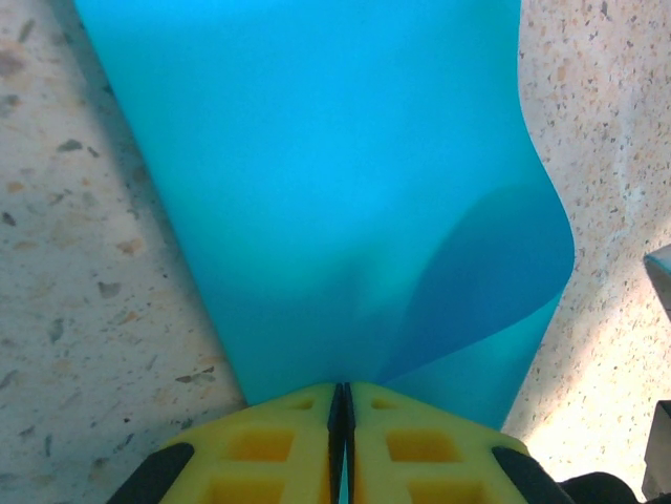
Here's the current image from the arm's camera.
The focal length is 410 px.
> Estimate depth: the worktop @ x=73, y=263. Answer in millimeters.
60 mm.
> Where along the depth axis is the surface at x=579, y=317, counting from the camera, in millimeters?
152 mm.
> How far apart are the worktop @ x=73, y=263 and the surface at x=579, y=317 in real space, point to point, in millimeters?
161 mm.
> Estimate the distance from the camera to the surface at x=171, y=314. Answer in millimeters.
70 mm.
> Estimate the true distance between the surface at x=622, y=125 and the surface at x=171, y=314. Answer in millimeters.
157 mm.
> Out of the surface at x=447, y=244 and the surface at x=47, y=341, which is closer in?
The surface at x=47, y=341.
